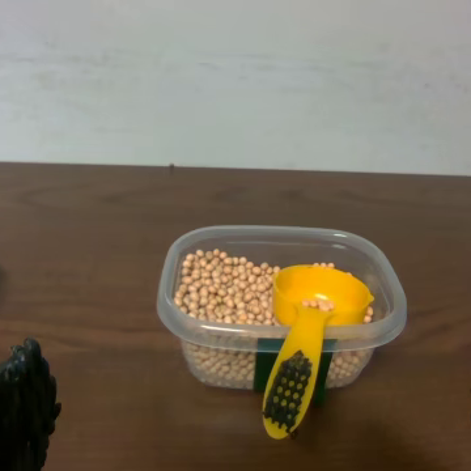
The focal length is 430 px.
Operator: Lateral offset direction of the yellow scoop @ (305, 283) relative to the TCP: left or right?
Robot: right
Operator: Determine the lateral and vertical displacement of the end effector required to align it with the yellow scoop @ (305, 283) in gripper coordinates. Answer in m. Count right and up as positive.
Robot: (0.036, -0.089)
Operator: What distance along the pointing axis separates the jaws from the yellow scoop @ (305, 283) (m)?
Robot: 0.192
